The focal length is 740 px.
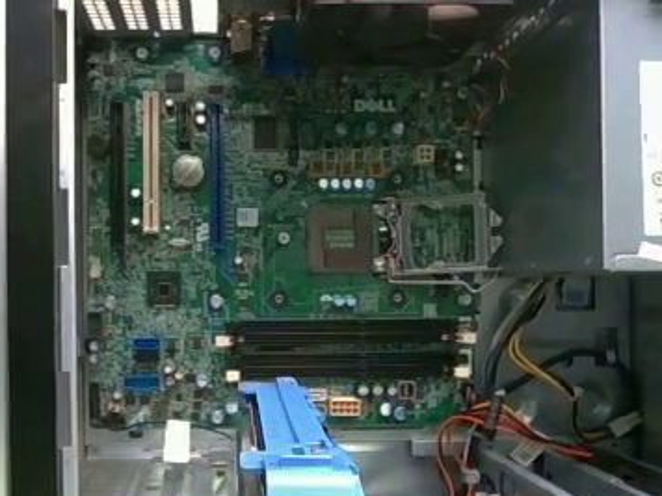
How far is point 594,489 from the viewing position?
42.0cm

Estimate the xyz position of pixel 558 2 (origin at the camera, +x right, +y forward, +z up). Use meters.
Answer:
(0.111, 0.386, 0.121)

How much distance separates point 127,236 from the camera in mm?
447

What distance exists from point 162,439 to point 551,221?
10.23 inches

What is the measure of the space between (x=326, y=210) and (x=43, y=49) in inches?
8.40

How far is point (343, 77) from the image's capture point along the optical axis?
47.3cm

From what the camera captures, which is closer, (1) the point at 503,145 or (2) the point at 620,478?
(2) the point at 620,478

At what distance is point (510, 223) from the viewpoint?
1.471 feet

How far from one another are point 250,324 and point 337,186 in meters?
0.10

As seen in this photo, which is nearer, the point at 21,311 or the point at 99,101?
the point at 21,311

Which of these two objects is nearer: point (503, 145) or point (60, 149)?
point (60, 149)

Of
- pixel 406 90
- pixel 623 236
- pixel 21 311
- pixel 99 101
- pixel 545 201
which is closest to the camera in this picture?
pixel 21 311

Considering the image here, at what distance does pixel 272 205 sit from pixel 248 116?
0.06m

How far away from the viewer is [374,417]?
0.47 meters

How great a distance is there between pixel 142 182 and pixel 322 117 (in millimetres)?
120

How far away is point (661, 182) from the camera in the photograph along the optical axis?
348 millimetres

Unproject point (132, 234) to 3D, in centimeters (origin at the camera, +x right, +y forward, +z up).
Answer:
(-12.3, 44.7, 0.8)

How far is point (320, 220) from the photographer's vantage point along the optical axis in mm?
465

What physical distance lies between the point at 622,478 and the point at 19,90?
0.37 m

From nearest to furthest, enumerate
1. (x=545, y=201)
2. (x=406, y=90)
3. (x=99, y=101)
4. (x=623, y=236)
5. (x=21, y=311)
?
(x=21, y=311), (x=623, y=236), (x=545, y=201), (x=99, y=101), (x=406, y=90)

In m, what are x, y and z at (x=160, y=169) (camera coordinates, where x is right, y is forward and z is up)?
(-0.106, 0.451, 0.048)

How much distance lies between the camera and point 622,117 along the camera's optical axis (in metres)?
0.35

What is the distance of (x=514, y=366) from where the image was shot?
0.49 m
